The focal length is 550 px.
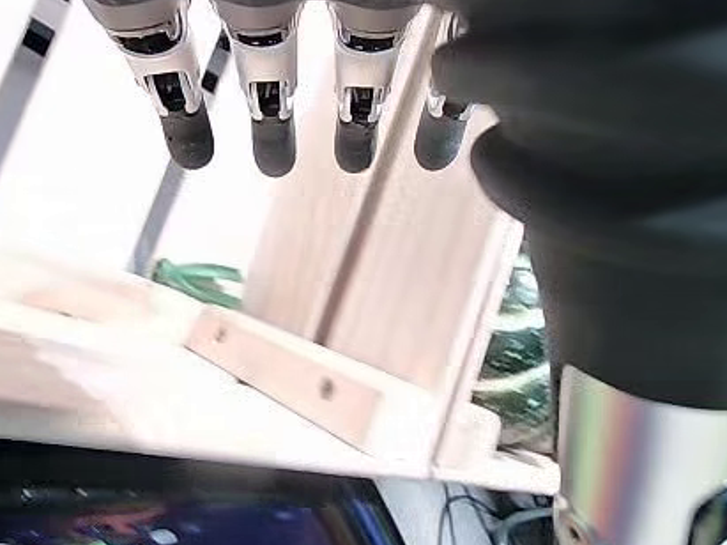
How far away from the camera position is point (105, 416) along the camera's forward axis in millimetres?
119

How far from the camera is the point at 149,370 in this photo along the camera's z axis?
13.6 centimetres

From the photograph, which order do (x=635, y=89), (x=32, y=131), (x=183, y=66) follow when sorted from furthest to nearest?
(x=32, y=131)
(x=183, y=66)
(x=635, y=89)

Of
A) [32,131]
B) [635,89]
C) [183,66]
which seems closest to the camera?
[635,89]

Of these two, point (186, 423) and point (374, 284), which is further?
point (374, 284)

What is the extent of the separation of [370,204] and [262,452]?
0.464 feet

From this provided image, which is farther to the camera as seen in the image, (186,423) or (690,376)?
(186,423)

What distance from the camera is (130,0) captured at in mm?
97

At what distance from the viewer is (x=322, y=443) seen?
0.179m

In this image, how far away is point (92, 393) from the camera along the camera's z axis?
11.9 cm

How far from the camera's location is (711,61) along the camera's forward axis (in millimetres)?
43

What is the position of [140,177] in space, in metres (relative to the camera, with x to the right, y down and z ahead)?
(-0.104, -0.044, 0.252)

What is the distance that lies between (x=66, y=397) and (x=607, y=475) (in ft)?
0.342

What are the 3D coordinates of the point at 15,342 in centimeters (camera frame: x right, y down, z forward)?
(-7.7, 1.5, 11.6)

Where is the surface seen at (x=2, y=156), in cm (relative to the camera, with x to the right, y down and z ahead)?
(-14.4, -4.6, 21.1)

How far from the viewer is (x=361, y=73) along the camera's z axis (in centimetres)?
14.8

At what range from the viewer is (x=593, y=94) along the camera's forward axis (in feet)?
0.158

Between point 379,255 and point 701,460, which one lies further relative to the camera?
point 379,255

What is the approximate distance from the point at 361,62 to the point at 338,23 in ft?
0.037

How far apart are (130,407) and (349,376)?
90 mm

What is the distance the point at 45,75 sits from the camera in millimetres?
219

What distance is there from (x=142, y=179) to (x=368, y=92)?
5.65 inches
